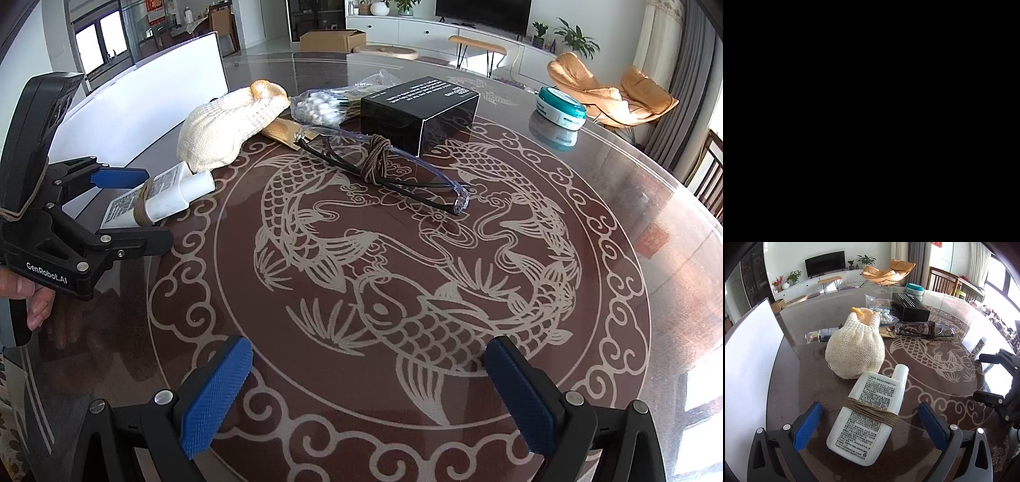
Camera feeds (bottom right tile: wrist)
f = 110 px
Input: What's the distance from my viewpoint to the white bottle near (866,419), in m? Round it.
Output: It's 0.09 m away.
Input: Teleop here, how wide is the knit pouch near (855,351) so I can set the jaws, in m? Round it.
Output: I'd put it at 0.06 m.
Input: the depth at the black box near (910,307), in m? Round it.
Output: It's roughly 0.18 m from the lens.
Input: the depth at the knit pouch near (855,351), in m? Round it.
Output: Close to 0.11 m.
